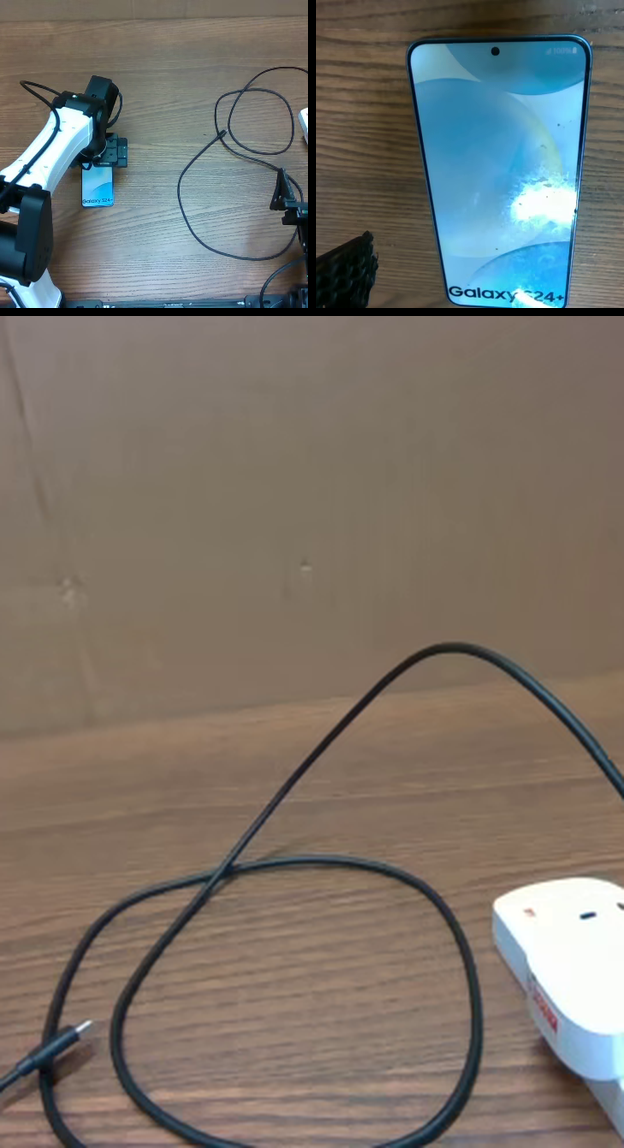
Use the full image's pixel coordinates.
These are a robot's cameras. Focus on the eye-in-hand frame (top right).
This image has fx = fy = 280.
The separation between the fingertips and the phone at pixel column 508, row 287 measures 82 millimetres.
